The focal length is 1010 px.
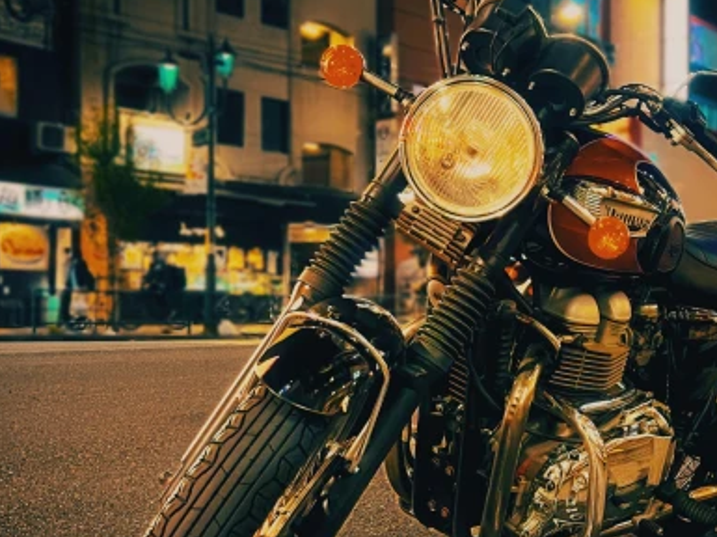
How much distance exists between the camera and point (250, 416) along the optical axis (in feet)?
7.40

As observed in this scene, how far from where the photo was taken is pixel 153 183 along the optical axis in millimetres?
25836

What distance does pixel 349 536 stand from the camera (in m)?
4.12

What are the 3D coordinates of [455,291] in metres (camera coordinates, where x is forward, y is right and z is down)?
(2.54, 0.24, 0.06)

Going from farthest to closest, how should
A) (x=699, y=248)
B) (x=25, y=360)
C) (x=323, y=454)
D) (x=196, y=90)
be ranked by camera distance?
1. (x=196, y=90)
2. (x=25, y=360)
3. (x=699, y=248)
4. (x=323, y=454)

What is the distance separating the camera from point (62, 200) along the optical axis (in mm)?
25242

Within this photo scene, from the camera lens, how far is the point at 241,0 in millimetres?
29484

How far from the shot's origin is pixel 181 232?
27.8 meters

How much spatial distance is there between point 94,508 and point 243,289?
2320 cm

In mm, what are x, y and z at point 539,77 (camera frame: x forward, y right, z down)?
(2689, 482, -508)

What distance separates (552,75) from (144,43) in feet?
85.3

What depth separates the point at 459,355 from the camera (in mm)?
2529

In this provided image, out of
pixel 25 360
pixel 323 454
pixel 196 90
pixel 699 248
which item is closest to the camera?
pixel 323 454

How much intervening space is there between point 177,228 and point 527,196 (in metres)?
25.9

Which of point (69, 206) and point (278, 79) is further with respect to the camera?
point (278, 79)

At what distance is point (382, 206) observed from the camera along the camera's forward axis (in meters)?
2.73

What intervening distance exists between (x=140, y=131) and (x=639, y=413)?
24.9 metres

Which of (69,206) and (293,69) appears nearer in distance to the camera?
(69,206)

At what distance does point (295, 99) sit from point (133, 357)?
19.6 m

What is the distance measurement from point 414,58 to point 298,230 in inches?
286

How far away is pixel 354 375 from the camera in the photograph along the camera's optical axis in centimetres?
237

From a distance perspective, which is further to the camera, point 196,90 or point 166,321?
point 196,90

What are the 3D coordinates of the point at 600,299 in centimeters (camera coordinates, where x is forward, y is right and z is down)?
(280, 68, 9)
